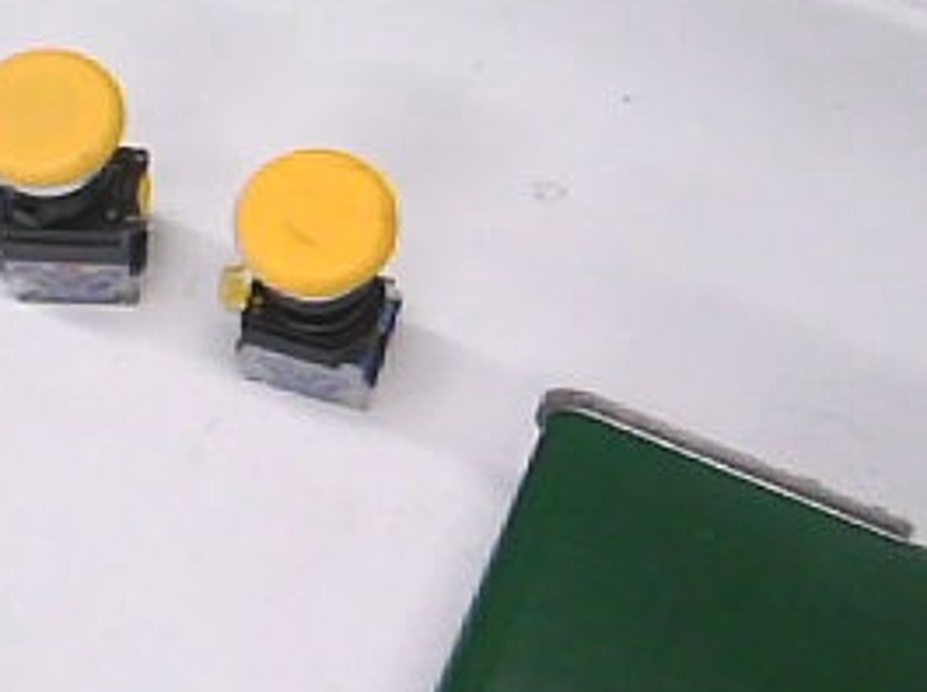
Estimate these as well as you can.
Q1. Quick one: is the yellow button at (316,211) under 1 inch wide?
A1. no

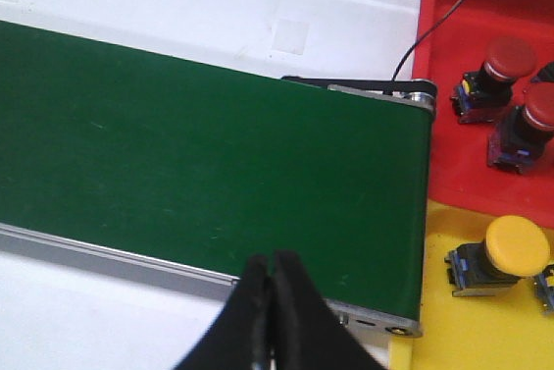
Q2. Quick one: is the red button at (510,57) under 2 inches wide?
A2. yes

